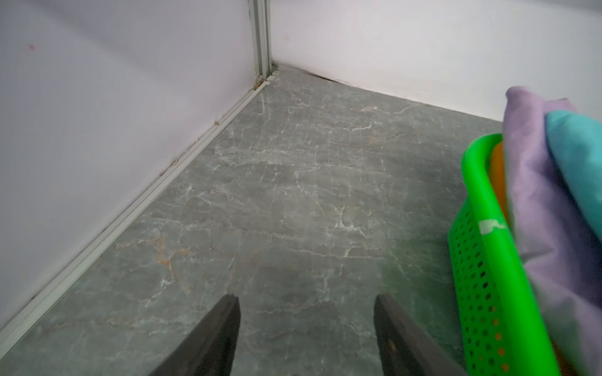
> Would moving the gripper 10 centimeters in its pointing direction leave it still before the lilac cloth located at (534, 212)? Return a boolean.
False
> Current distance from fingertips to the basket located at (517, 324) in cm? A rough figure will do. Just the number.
10
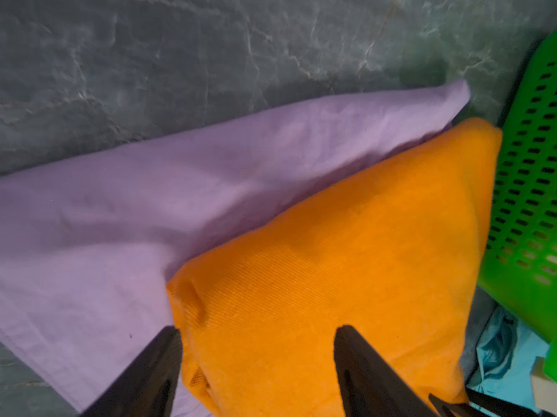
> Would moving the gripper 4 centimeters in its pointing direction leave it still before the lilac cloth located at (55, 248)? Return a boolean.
False
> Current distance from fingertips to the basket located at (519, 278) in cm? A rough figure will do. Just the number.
22
